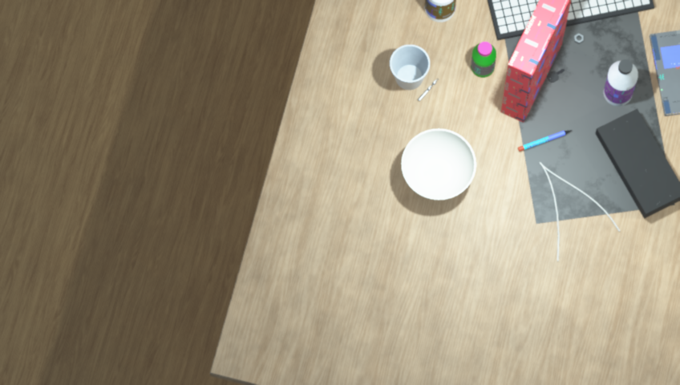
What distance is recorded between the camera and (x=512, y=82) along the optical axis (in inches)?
190.08

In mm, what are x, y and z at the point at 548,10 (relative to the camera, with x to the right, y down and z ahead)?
(434, -380, 4781)

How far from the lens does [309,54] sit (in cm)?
508.0

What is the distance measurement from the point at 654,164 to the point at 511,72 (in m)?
0.412

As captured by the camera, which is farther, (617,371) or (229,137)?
(229,137)

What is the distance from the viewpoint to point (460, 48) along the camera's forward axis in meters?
5.079

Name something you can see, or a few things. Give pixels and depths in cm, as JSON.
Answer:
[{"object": "bottle", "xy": [621, 83], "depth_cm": 491.4}]

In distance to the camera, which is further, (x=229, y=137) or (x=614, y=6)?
(x=229, y=137)

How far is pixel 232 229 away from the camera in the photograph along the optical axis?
5.619 m

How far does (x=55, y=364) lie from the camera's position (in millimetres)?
5523

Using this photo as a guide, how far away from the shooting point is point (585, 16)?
16.669ft

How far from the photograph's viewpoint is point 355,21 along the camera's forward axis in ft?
16.741

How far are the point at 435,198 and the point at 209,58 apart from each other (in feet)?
3.466

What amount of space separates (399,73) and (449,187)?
28.5 cm

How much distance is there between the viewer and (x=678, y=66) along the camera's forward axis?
16.541 ft

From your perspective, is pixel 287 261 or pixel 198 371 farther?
pixel 198 371

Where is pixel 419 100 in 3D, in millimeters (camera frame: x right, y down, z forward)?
(175, -202, 5037)

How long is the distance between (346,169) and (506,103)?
1.232ft
